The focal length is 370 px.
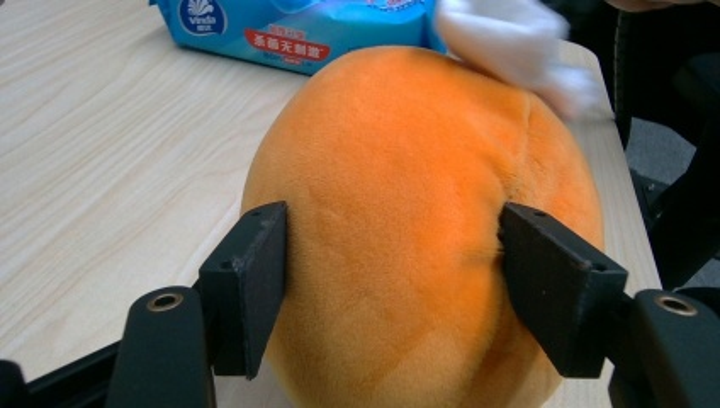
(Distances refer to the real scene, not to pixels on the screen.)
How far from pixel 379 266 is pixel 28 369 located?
0.458ft

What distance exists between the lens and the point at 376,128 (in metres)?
0.088

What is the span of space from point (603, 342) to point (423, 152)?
5.1 centimetres

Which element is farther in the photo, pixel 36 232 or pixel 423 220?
pixel 36 232

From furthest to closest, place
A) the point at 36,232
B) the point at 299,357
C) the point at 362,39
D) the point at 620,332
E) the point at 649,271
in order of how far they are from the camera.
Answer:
1. the point at 362,39
2. the point at 649,271
3. the point at 36,232
4. the point at 299,357
5. the point at 620,332

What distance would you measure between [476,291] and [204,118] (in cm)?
20.9

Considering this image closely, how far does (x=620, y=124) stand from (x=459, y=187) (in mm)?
294

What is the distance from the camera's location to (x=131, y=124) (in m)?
0.220

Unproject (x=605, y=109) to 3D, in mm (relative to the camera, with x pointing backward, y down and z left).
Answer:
(-311, -81, -209)

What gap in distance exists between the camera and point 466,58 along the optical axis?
0.317ft

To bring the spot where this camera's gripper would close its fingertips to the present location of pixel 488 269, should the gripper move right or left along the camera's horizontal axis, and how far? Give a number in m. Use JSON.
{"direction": "right", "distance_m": 0.020}

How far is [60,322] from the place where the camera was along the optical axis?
14.3cm

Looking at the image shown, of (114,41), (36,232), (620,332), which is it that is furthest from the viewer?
(114,41)

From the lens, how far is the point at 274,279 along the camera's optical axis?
0.081 m

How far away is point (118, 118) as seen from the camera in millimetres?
223

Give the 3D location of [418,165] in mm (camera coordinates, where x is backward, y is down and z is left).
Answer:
(-85, -9, -13)

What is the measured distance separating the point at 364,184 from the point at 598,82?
14.22 inches

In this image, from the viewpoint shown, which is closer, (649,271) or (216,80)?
(649,271)

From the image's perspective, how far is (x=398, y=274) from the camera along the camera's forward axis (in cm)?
8.1

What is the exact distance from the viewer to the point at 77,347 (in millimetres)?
138

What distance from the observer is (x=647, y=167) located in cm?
138.5

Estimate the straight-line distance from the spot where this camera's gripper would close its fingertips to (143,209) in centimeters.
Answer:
13.6

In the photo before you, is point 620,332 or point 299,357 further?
point 299,357

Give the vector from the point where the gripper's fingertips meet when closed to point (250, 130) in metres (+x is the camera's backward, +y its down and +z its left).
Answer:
(-0.119, -0.054, 0.079)

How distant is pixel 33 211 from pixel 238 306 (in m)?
0.173

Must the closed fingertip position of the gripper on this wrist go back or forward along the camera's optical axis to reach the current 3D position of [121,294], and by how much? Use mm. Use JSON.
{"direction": "forward", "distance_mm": 39}

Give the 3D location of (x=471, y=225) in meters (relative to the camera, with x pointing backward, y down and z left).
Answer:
(-0.084, 0.005, -0.025)
